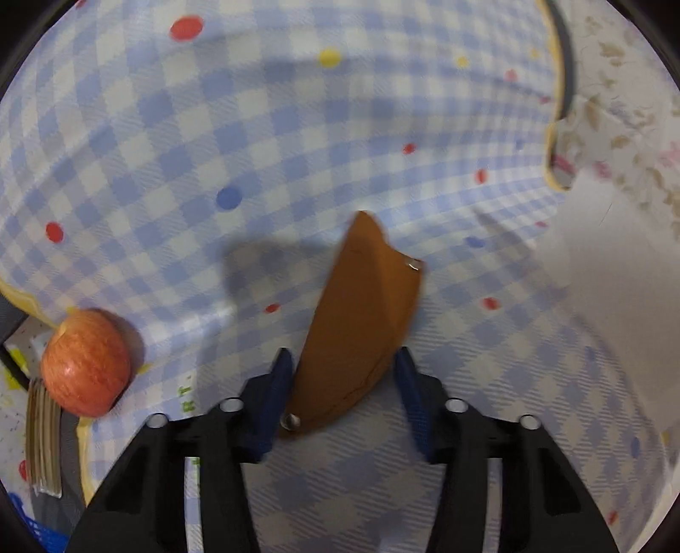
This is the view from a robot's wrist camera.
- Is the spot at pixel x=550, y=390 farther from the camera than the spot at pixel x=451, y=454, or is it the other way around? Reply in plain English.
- It's the spot at pixel x=550, y=390.
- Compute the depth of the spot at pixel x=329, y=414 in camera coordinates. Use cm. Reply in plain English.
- Depth: 10.5 cm.
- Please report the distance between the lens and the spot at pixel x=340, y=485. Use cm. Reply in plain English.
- It's roughly 8.6 cm from the lens.
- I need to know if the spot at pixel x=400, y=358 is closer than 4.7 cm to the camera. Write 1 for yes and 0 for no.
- 0
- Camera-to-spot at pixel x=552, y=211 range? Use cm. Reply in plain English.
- Approximately 20.7 cm.
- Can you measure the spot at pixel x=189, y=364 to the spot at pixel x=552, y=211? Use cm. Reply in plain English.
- Roughly 35.6 cm in a straight line.
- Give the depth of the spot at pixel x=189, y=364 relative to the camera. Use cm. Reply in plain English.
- It's 13.9 cm away.
